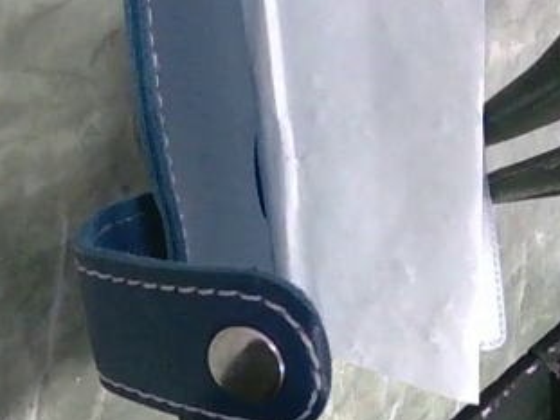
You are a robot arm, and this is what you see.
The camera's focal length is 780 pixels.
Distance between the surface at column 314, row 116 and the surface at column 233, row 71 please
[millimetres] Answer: 20 millimetres.
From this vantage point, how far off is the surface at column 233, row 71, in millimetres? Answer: 163 millimetres.
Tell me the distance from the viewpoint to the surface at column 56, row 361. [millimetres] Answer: 168 millimetres.
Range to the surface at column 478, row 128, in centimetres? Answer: 17.3 centimetres.
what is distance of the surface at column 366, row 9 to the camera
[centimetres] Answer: 16.8 centimetres.
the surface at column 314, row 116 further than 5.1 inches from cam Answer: Yep.
